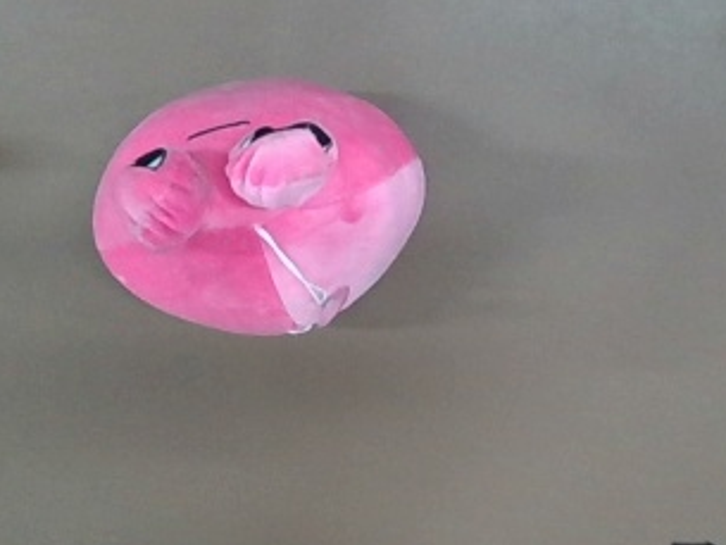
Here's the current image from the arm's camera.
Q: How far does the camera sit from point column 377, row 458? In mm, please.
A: Approx. 650 mm
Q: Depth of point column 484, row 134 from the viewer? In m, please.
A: Approx. 0.593 m
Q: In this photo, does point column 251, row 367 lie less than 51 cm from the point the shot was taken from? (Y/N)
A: N
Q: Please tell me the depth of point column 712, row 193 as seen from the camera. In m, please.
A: Approx. 0.580 m
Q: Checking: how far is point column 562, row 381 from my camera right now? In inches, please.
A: Approx. 24.4 in
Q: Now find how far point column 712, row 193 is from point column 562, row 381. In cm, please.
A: Approx. 16.1 cm
